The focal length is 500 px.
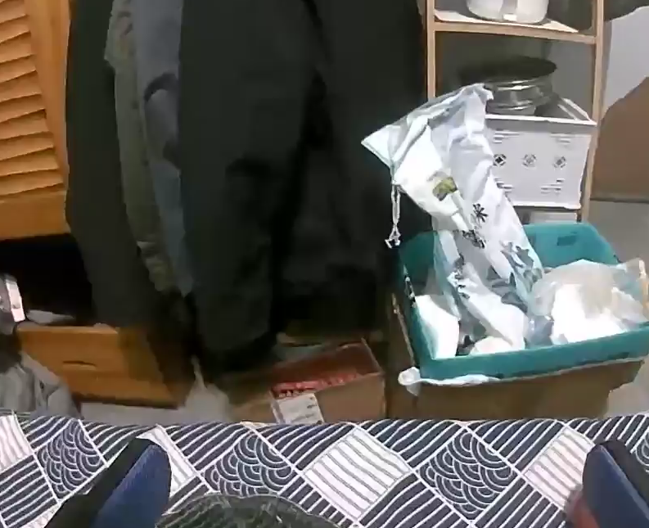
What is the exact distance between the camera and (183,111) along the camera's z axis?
555 millimetres

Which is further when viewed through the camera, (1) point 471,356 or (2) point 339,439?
(1) point 471,356

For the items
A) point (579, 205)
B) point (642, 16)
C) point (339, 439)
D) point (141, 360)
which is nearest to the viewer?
point (339, 439)

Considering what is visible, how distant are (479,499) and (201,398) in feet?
2.396

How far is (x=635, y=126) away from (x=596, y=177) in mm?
248

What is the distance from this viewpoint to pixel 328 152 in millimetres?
656

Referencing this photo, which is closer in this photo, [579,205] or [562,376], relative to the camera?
[562,376]

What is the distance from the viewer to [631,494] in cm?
7.6

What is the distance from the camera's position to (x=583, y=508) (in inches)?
13.71

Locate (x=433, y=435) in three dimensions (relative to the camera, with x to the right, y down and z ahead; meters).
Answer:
(0.104, 0.166, 0.457)

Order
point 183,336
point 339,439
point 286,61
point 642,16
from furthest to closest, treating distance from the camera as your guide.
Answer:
point 642,16, point 183,336, point 286,61, point 339,439

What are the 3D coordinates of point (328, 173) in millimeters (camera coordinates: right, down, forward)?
(5, -123, 677)

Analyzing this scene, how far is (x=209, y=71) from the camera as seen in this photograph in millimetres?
534

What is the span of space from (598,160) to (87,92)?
1646 millimetres

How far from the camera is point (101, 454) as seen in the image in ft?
1.537

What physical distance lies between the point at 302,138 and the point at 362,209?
0.129 meters

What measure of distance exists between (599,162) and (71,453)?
5.869 feet

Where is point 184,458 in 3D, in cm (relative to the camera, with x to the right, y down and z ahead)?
(-14.4, 19.2, 46.6)

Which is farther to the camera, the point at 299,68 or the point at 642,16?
the point at 642,16

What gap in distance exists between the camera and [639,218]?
1.545 metres

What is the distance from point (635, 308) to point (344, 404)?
1.596 feet

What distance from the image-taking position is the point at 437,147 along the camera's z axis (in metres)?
0.609

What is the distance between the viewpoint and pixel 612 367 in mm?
613
